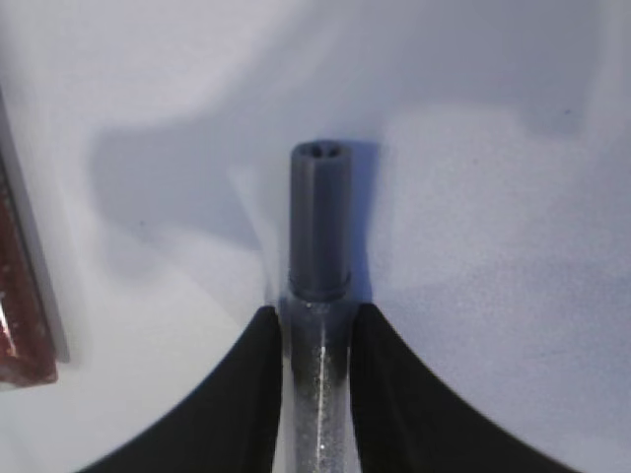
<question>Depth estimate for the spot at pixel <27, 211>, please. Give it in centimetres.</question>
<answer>Around 11.5 centimetres.</answer>
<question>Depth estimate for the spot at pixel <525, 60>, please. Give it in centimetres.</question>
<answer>Around 9.3 centimetres.</answer>
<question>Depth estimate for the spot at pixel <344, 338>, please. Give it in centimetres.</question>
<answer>Around 11.4 centimetres.</answer>
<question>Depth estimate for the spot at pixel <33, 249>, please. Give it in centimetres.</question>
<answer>Around 11.9 centimetres.</answer>
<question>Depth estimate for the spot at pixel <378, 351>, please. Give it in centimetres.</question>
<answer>Around 9.3 centimetres.</answer>
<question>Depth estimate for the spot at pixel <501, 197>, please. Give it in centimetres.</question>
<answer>Around 10.6 centimetres.</answer>
